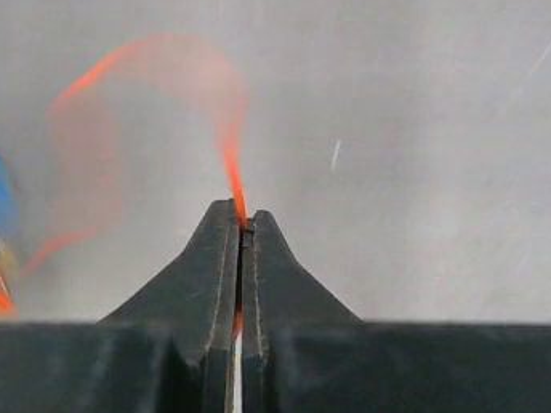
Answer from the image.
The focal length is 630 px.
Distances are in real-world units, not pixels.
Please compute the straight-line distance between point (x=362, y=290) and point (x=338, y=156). 7.2 cm
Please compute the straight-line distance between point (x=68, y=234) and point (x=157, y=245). 5.0 cm
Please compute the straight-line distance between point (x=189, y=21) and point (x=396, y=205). 15.2 cm
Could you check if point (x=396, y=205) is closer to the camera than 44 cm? Yes
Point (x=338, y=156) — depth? 33.9 cm
